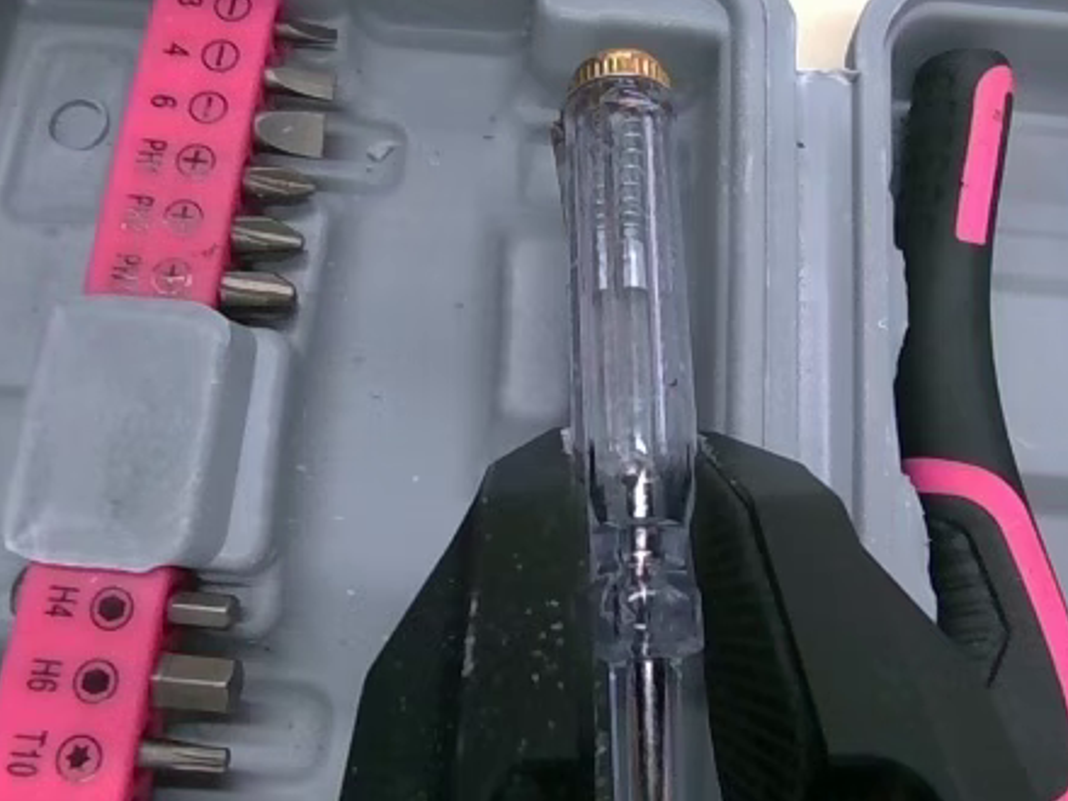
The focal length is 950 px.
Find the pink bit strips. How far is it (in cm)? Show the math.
Pixel: (173, 134)
Opposite edges: (122, 124), (250, 151)
Size in pixels = sqrt((250 - 122)^2 + (151 - 124)^2) = 131 px
Actual size ≈ 1.6 cm
Distance = focal length * actual size / size in pixels = 950 * 1.6 / 131 = 11.6 cm
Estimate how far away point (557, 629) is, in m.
0.065
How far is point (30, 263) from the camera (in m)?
0.125
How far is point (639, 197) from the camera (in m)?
0.107
